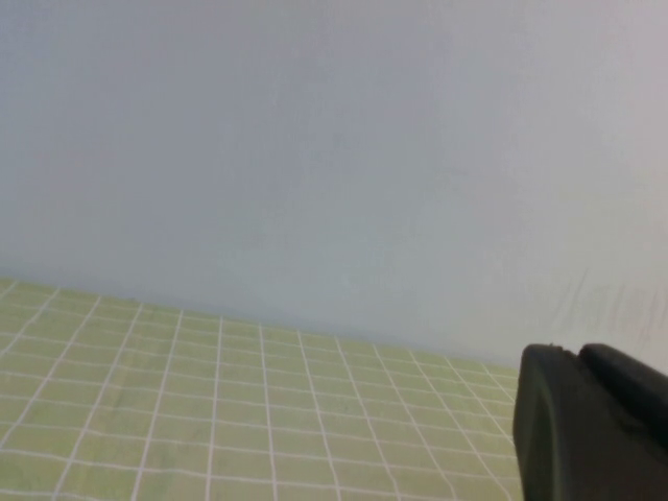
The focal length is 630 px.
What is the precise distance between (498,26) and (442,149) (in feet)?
0.482

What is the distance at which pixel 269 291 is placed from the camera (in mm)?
789

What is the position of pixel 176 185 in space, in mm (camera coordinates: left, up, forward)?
(179, 87, 740)

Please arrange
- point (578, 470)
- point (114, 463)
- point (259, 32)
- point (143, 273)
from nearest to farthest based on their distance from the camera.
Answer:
point (578, 470), point (114, 463), point (259, 32), point (143, 273)

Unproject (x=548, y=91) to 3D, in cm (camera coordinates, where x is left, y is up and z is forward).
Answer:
(-25.4, 19.5, 73.7)

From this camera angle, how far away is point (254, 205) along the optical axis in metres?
0.753

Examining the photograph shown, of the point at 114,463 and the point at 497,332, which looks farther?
the point at 497,332

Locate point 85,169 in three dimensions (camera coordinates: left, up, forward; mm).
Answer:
(280, 103, 727)

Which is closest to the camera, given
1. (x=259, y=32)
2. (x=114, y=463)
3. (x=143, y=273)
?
(x=114, y=463)

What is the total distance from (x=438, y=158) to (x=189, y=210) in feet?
0.994

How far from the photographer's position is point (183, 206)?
74.8cm

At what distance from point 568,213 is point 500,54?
21.2 centimetres

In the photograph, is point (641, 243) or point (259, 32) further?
point (641, 243)

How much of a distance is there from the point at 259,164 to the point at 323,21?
0.568 ft

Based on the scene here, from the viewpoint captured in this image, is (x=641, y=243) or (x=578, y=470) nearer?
(x=578, y=470)

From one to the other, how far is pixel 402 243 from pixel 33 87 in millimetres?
455

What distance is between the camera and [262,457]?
0.503 metres

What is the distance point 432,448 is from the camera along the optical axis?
1.893 ft

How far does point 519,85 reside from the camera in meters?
0.733

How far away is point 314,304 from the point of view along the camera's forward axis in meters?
0.798

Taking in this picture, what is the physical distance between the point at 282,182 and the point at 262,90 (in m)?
0.107

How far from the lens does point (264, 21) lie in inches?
27.15

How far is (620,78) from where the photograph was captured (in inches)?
29.15
